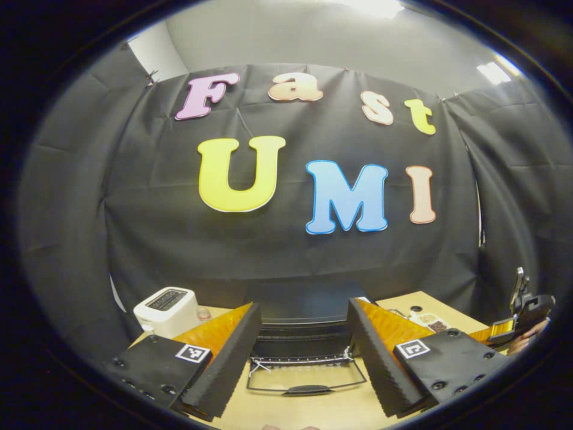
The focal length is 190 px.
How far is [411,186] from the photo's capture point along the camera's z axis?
0.737m

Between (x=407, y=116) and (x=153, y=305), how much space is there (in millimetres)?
1412

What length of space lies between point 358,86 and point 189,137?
87.1 centimetres

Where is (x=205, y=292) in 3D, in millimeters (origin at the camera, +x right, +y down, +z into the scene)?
(-347, 365, 694)

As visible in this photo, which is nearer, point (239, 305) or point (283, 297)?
point (283, 297)

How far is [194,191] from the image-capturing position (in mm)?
679

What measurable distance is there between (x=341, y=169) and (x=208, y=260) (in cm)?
67.3

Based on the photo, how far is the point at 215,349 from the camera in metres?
0.073

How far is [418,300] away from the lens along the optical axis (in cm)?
64.3

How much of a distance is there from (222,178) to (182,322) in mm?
581

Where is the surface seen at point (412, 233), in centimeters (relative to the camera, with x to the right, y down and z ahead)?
(57.8, 9.2, 74.0)

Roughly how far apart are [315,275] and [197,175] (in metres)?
0.647

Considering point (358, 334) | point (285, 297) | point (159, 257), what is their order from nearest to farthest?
point (358, 334), point (285, 297), point (159, 257)

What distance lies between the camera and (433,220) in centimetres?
75.0

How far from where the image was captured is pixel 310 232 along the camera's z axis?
71.6 cm

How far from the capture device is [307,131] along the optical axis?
0.716m

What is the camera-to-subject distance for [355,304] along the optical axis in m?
0.131

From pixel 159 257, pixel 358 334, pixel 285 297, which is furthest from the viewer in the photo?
pixel 159 257

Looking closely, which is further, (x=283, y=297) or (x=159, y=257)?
(x=159, y=257)

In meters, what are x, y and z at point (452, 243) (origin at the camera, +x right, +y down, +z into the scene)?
(0.928, 0.174, 0.756)

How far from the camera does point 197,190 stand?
68.0cm

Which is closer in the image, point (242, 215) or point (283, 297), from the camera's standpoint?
point (283, 297)

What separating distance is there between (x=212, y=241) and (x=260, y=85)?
822mm
